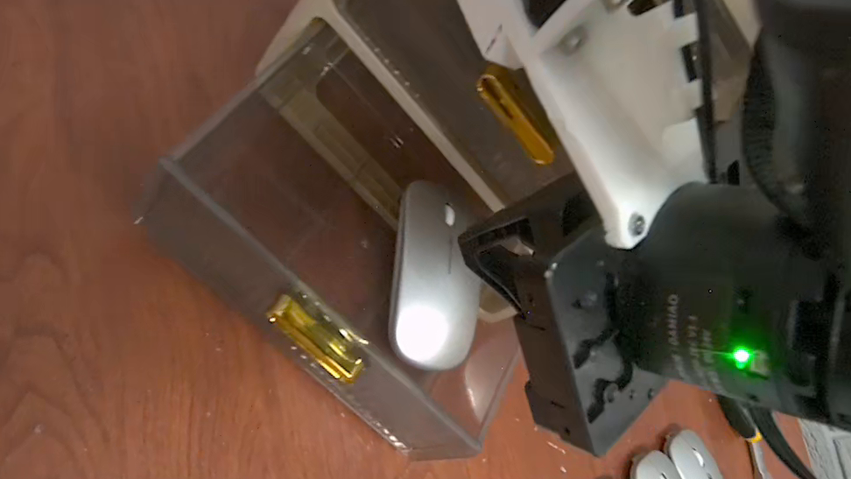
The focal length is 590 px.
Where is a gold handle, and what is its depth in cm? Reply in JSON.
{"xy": [321, 338], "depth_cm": 26.0}
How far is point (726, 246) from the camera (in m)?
0.15
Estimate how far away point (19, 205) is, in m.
0.25
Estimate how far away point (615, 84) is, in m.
0.16
